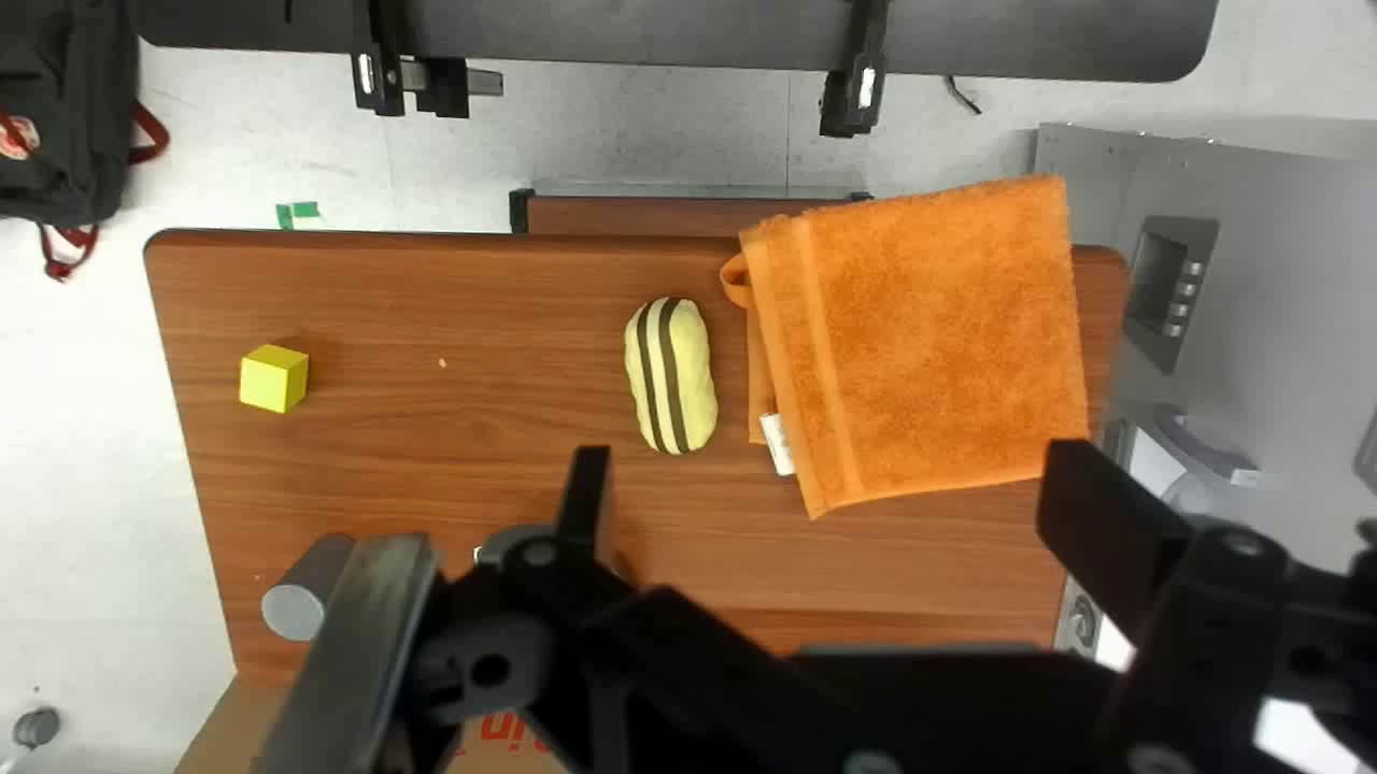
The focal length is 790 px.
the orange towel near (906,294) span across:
0.182m
